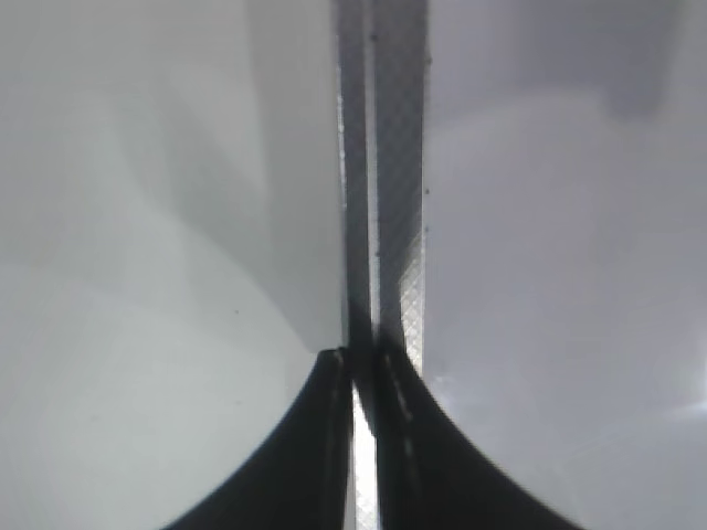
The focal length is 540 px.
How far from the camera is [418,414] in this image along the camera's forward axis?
89 mm

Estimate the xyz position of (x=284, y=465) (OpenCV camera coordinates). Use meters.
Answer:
(-0.009, 0.030, 0.075)

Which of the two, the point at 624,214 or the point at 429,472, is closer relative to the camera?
the point at 429,472

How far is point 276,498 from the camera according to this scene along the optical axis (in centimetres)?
6.7

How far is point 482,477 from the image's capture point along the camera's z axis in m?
0.072

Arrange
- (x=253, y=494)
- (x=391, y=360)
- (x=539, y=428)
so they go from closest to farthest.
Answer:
(x=253, y=494) < (x=391, y=360) < (x=539, y=428)

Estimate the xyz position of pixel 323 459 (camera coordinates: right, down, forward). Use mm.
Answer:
(-4, 30, 77)

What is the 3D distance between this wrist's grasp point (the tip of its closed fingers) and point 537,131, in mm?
72

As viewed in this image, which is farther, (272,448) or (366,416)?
(366,416)

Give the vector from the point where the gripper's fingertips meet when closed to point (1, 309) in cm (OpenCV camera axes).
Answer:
(-8.3, -2.1, 0.6)

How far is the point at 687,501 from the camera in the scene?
16.9cm

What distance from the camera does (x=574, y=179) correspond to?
0.406 ft

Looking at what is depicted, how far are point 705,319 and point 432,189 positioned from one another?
3.15 inches

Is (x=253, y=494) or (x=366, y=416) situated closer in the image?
(x=253, y=494)

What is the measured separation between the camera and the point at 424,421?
0.087 meters

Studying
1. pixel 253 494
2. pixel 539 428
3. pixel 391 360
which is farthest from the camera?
pixel 539 428

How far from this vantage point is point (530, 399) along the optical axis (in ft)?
0.473

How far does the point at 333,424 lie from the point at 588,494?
114mm

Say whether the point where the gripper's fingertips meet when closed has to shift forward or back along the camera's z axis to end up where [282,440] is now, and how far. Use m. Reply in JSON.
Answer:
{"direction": "back", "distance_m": 0.038}

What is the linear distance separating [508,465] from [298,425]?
0.306 feet

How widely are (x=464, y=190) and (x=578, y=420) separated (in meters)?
0.074

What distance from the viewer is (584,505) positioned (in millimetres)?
165

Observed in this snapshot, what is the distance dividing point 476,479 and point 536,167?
7.5 cm

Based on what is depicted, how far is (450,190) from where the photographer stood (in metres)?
0.124

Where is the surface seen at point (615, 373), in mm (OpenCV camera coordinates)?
(69, 34, 145)

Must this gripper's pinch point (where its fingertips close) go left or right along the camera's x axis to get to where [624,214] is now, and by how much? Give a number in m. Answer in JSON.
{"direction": "right", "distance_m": 0.060}
